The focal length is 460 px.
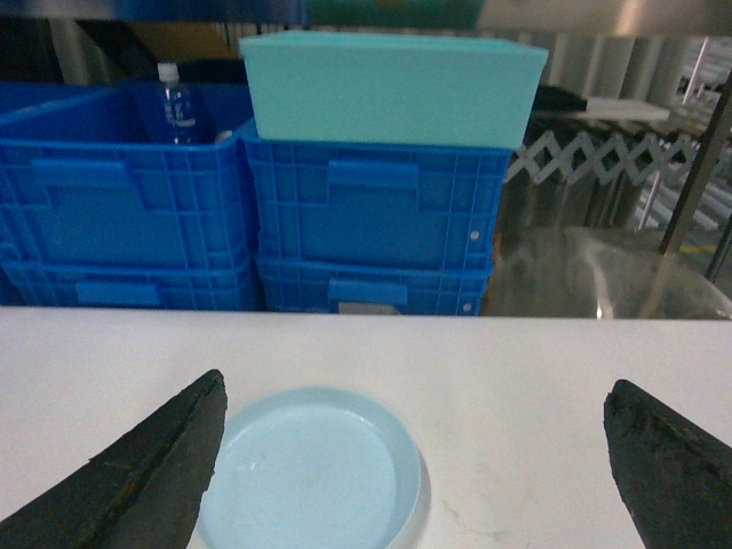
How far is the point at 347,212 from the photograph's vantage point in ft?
1.833

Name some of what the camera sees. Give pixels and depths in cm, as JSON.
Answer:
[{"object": "blue tray", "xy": [310, 469], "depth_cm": 38.5}]

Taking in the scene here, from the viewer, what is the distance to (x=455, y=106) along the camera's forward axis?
1.596 ft

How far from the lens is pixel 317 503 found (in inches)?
14.08

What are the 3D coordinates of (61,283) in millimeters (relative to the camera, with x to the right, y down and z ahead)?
(-400, -2, 581)

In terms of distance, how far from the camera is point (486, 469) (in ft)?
1.282

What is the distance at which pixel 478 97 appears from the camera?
48.0 centimetres

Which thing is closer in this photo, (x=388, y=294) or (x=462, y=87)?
(x=462, y=87)

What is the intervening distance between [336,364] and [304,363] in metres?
0.035

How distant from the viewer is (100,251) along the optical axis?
559 mm

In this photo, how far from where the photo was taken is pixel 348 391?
1.444 ft

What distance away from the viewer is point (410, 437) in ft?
1.290

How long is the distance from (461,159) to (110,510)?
50.6 cm

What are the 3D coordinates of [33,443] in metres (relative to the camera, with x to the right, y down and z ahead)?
(-0.303, 0.142, 0.406)

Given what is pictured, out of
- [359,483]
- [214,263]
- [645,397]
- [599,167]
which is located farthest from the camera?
[599,167]

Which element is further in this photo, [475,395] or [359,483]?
[475,395]

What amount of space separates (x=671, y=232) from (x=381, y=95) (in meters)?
1.071

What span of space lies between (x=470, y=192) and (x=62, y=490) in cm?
51.8
